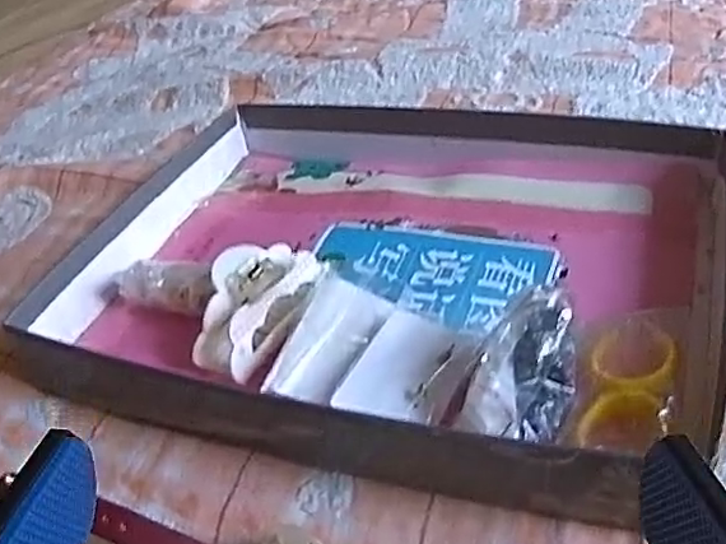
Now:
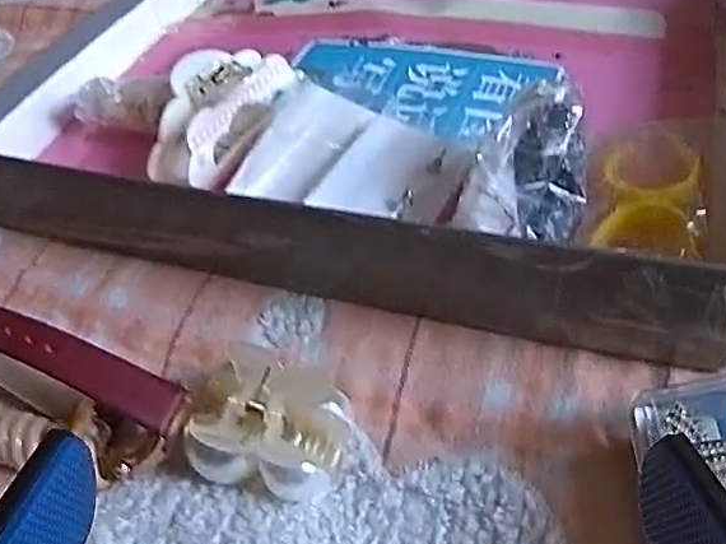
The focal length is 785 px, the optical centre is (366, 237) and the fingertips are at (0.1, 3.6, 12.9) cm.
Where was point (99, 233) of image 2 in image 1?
[150, 411]
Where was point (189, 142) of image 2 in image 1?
[230, 333]
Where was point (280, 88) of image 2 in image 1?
[308, 281]
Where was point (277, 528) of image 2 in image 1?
out of view
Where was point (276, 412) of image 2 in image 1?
out of view
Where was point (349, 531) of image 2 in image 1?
out of view
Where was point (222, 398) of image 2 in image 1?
out of view
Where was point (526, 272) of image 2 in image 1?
[522, 463]
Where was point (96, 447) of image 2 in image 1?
out of view
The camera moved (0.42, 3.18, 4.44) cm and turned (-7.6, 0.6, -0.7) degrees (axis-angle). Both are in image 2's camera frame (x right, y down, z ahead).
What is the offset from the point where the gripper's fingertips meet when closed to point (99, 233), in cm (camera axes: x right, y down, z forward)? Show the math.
Match in image 1: (150, 411)
Lens distortion: too large to triangulate
Depth by eye ≈ 27.7 cm
Right of the camera ≈ -9.8 cm
Down from the camera ≈ -0.2 cm
Offset = (right, down, depth) - fingertips = (-9.8, -0.2, 27.7) - (0.1, 3.6, 12.9) = (-9.9, -3.8, 14.8) cm
Is that point where the fingertips would close? no
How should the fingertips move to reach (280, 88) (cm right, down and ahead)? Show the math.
Match in image 1: (308, 281)
Lens distortion: small
Corrected for the turn = (308, 281) rotated by (7.6, -0.6, 0.7) degrees = (300, 176)
Shift in y = 176 - 88 = 88 px
Pixels from centre = 176 - 237 = -61 px
Depth = (focal length × move down - pixels from centre × move ahead) / shift = (785 × 3.18 - (-61) × 4.44) / 88 = (2496.3 - (-270.84)) / 88 = 2767.14 / 88 = 31.4 cm
Right of the camera = (x - centre x) × depth / focal length = (280 - 366) × 31.4 / 785 = -3.4 cm
Down from the camera = (y - centre y) × depth / focal length = (88 - 237) × 31.4 / 785 = -6.0 cm
Offset = (right, down, depth) - fingertips = (-3.4, -6.0, 31.4) - (0.1, 3.6, 12.9) = (-3.5, -9.6, 18.5) cm
Is that point where the fingertips would close? no
